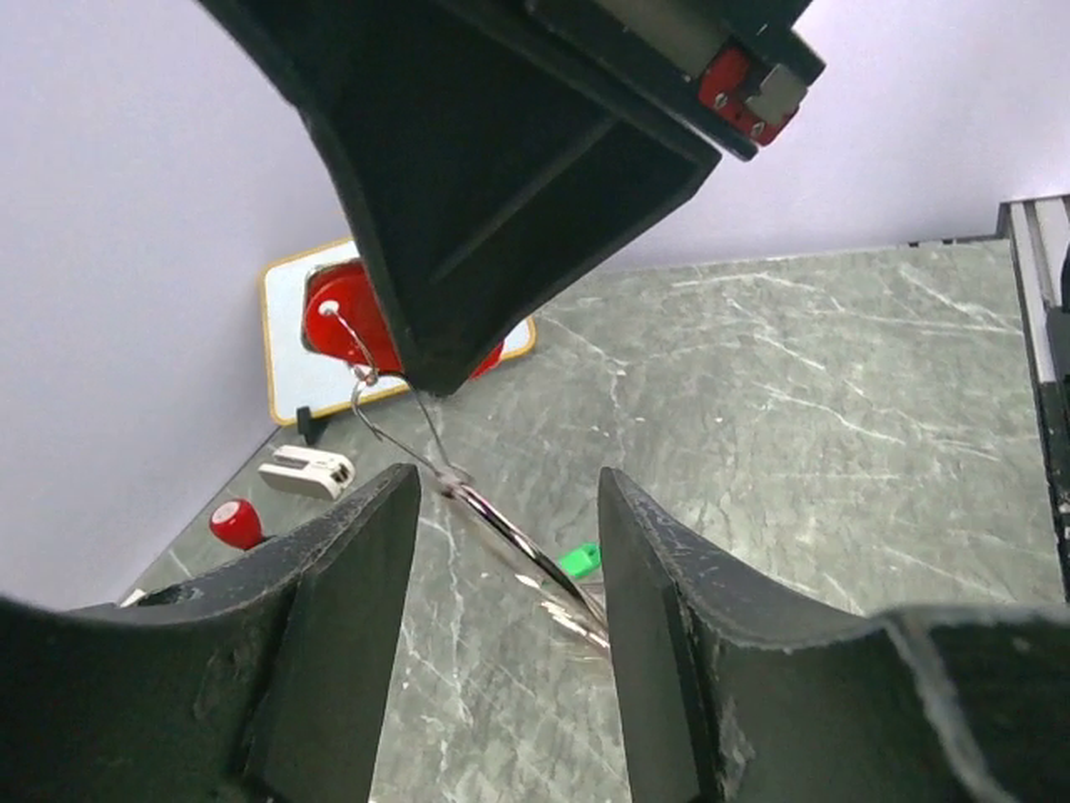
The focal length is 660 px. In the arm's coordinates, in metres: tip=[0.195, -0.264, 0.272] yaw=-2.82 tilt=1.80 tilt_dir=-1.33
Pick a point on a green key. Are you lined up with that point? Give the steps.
Green key: pixel (580, 561)
Going straight down, the gripper lands at: (539, 488)
Error right in the image ~ -0.057 m (as if seen from straight overhead; perspective puts the point's pixel right of the landing spot)
Error up in the image ~ 0.200 m (as if seen from straight overhead; perspective puts the point's pixel below the landing spot)
Image right, in the arm's axes = (cos(yaw), sin(yaw)) = (cos(-2.82), sin(-2.82)) = (-0.949, -0.316)
Image up, in the arm's axes = (-sin(yaw), cos(yaw)) = (0.316, -0.949)
Move = error right * image right + error up * image up = -0.057 * (-0.949, -0.316) + 0.200 * (0.316, -0.949) = (0.117, -0.172) m
Goal = tip + move = (0.195, -0.264) + (0.117, -0.172) = (0.312, -0.436) m
Distance to move = sqrt(0.117**2 + (-0.172)**2) = 0.208 m
Lined up (within 0.02 m)? 0.208 >= 0.02, so no
